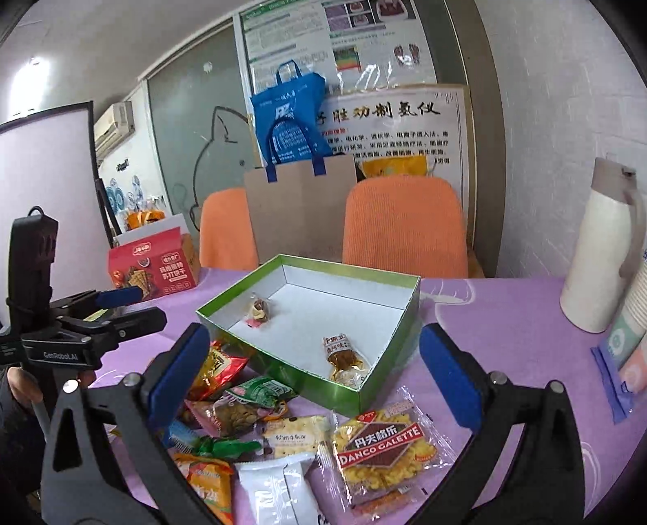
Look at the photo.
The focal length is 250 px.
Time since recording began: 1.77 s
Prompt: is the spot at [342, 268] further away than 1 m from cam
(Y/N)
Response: N

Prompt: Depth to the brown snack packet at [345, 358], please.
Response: 0.298 m

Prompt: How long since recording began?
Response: 1.77 s

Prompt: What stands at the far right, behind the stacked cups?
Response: a thermos jug

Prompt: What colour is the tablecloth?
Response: purple

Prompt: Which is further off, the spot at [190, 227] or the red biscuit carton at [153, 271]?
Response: The spot at [190, 227]

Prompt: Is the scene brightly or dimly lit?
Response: brightly lit

